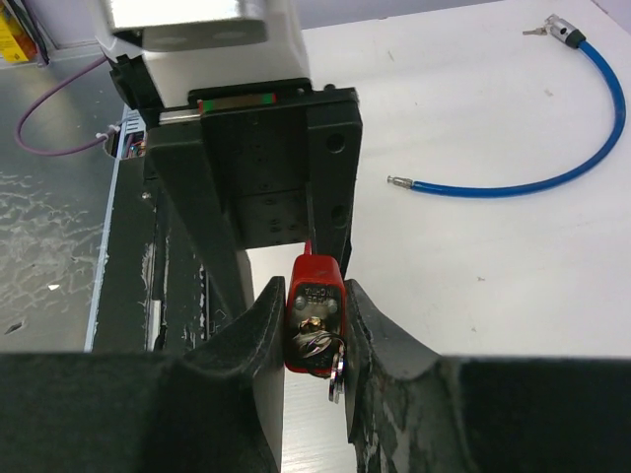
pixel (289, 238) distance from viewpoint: 22.3 cm.
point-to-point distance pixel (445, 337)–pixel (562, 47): 58.0 cm.
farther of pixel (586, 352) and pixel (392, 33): Pixel (392, 33).
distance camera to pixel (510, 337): 39.3 cm.
